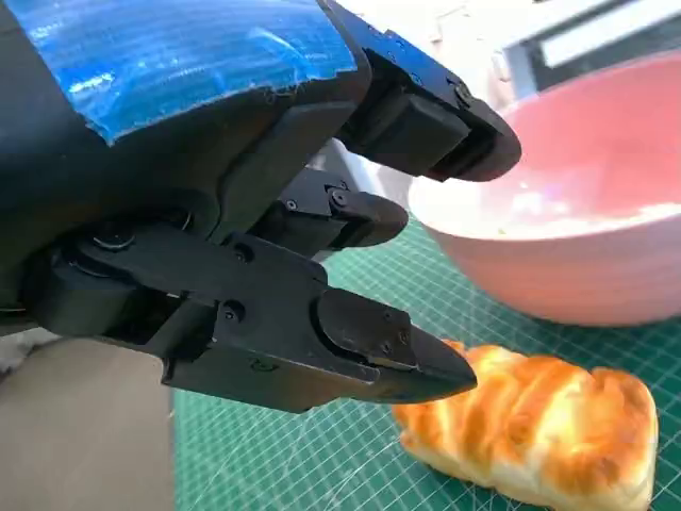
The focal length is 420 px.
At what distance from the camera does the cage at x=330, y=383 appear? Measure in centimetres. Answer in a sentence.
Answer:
I can't spot any cage.
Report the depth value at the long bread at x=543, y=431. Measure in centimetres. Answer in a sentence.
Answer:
The range from the camera to the long bread at x=543, y=431 is 16 centimeters.
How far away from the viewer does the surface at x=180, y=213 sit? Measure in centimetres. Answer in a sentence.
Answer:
In this image, the depth of the surface at x=180, y=213 is roughly 7 centimeters.
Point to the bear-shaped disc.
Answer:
This image doesn't seem to have a bear-shaped disc in it.
